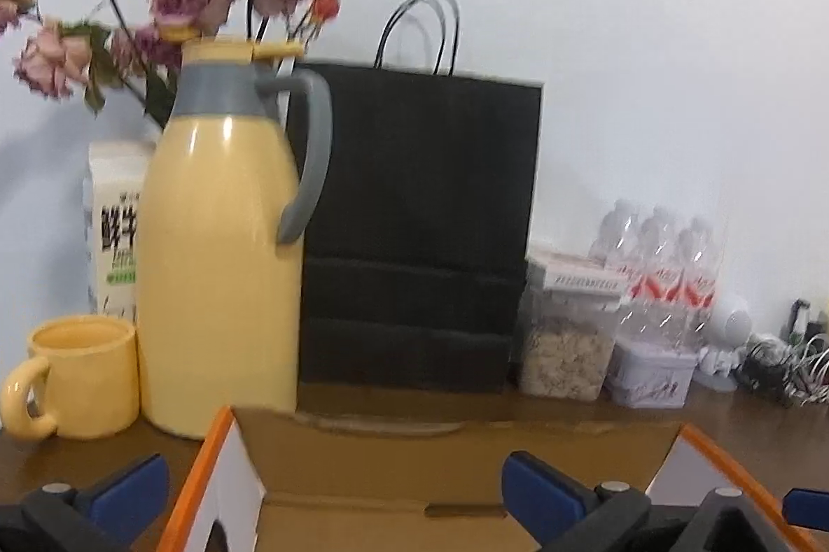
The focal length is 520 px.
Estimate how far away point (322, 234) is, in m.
0.512
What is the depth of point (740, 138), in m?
0.548
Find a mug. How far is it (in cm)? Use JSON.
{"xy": [80, 373], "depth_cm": 36.8}
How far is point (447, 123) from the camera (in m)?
0.474
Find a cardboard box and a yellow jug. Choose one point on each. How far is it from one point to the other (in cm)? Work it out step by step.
Cardboard box: at (290, 506), depth: about 32.8 cm
Yellow jug: at (225, 215), depth: about 36.2 cm
Offset in the image plane: about 20.3 cm
Depth offset = 36.2 - 32.8 = 3.4 cm
Distance = sqrt(offset in the image plane^2 + depth offset^2) = sqrt(20.3^2 + 3.4^2) = 20.6 cm
